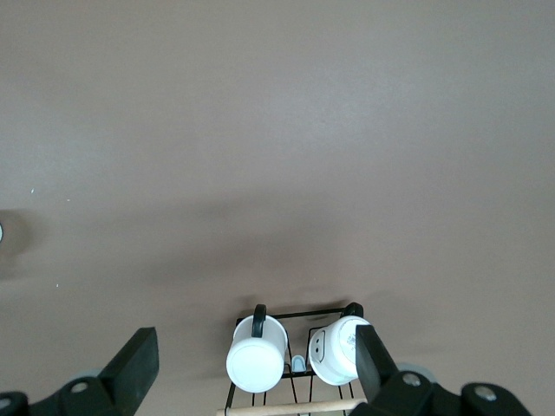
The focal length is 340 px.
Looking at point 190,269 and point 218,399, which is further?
point 218,399

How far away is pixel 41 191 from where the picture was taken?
0.608 m

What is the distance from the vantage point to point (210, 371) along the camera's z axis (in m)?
0.660

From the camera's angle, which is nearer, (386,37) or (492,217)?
(386,37)

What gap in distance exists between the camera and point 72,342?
65.6 cm

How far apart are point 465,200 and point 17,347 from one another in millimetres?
900

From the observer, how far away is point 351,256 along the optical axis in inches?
24.15

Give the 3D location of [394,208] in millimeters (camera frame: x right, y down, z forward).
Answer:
(204, -2, 597)

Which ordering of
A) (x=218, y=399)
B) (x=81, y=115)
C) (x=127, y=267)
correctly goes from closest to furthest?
(x=81, y=115) < (x=127, y=267) < (x=218, y=399)

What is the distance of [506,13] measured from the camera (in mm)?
538

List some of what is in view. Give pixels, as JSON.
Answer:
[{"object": "mug rack", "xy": [300, 374]}]

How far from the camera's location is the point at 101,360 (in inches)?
26.01

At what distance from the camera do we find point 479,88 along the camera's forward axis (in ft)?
1.833

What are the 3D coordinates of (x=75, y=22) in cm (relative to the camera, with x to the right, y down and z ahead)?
(-34.1, -31.2, 55.6)

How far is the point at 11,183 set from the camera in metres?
0.606

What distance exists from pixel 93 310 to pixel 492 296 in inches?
29.88

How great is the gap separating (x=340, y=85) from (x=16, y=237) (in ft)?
2.142

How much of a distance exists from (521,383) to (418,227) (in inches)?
14.96
